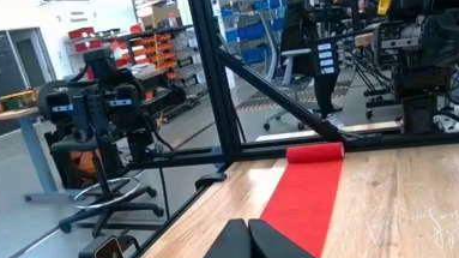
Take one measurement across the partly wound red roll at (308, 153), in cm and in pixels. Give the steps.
True size: about 10.0 cm
Edges: (286, 156), (342, 150)
Size in pixels = sqrt((342 - 286)^2 + (156 - 150)^2) = 56 px
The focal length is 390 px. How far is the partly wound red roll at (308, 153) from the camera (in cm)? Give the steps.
Depth = focal length * true size / size in pixels = 390 * 10.0 / 56 = 69.6 cm
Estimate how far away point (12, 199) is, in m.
3.379
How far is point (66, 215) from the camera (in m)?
2.719
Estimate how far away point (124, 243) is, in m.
0.508
